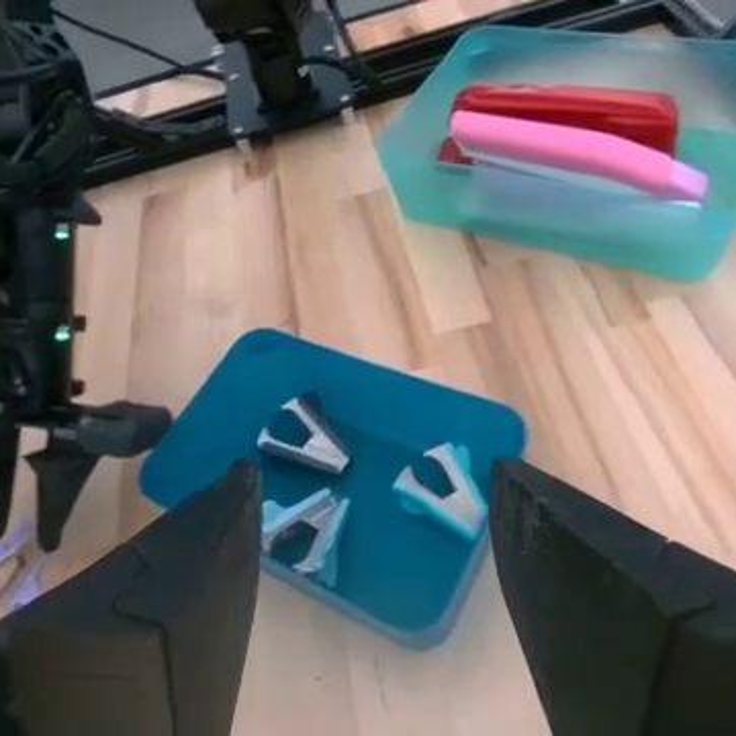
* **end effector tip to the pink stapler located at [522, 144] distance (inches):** 16.0
